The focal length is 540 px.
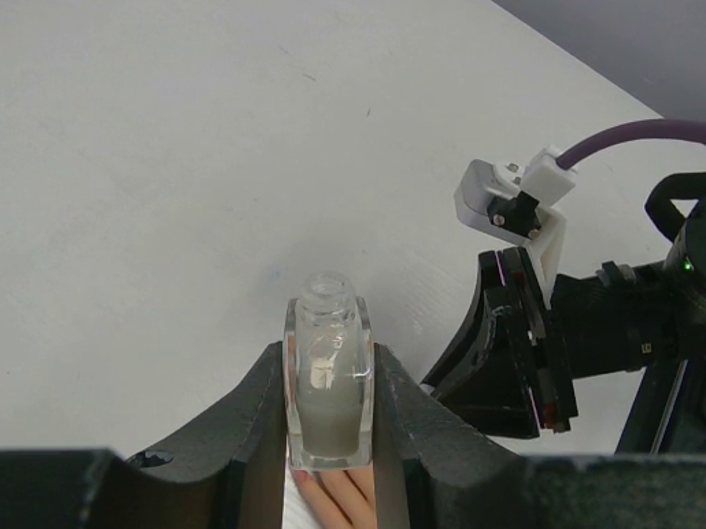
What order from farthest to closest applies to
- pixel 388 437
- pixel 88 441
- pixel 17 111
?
pixel 17 111
pixel 88 441
pixel 388 437

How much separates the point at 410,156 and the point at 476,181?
0.267 m

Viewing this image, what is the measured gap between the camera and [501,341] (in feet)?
0.954

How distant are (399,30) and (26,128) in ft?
1.291

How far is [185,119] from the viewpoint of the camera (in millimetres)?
476

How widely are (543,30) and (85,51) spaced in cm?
56.2

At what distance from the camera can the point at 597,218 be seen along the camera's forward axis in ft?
1.804

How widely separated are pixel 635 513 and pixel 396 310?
407 mm

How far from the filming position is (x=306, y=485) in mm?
343

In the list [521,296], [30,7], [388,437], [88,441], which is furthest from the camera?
[30,7]

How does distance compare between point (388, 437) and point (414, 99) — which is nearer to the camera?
point (388, 437)

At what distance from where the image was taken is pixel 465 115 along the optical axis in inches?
22.53

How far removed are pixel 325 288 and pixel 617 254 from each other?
481mm

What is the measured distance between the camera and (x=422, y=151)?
1.742ft

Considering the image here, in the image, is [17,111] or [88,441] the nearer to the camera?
[88,441]

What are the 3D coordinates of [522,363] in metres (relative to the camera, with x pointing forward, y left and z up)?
(0.290, -0.092, -0.054)

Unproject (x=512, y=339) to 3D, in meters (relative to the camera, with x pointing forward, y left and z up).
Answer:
(0.285, -0.084, -0.040)

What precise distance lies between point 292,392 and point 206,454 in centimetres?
4.6

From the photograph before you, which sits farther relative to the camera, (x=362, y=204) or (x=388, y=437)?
(x=362, y=204)

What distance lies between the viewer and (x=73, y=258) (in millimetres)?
388

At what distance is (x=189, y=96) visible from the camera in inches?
19.26

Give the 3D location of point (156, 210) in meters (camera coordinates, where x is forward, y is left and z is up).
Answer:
(0.425, 0.156, 0.043)

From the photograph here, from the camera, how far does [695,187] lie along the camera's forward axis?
249 mm
